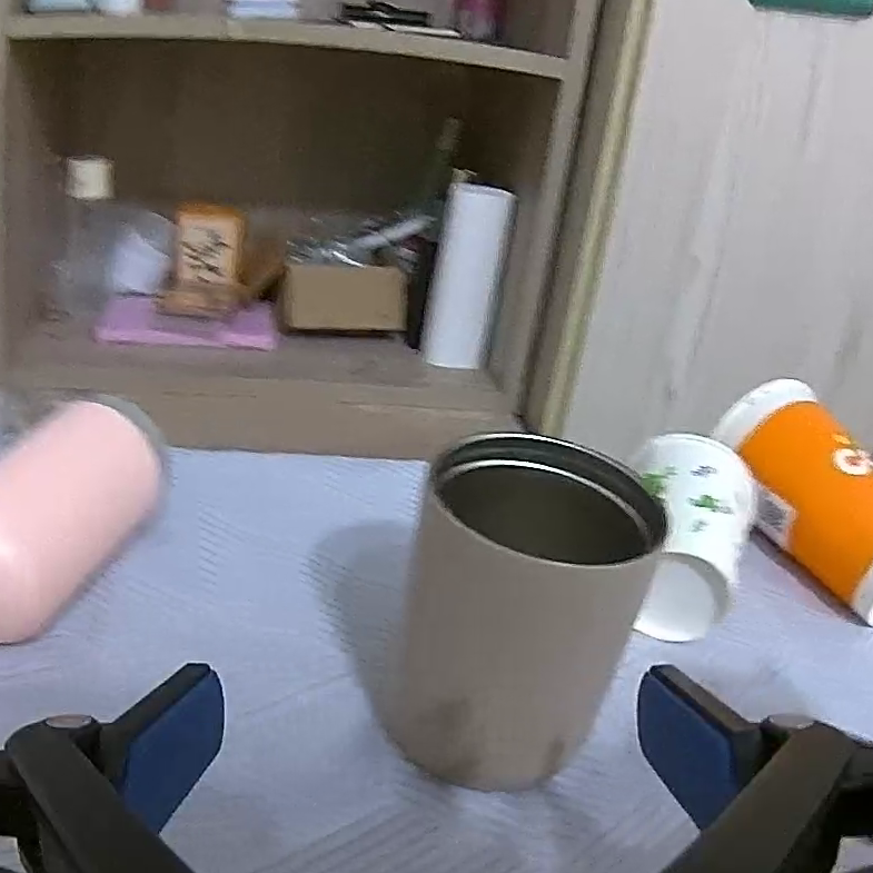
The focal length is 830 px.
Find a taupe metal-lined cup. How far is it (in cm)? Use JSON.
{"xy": [537, 583], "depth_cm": 21.8}
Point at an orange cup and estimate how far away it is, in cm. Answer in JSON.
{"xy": [829, 503], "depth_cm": 39.0}
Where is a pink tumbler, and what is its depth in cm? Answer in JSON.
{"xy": [19, 543], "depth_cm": 26.4}
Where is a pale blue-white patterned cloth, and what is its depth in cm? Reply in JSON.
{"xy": [266, 573], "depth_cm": 35.0}
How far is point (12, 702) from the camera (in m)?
0.258
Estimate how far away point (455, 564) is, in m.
0.229
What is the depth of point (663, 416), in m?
0.719
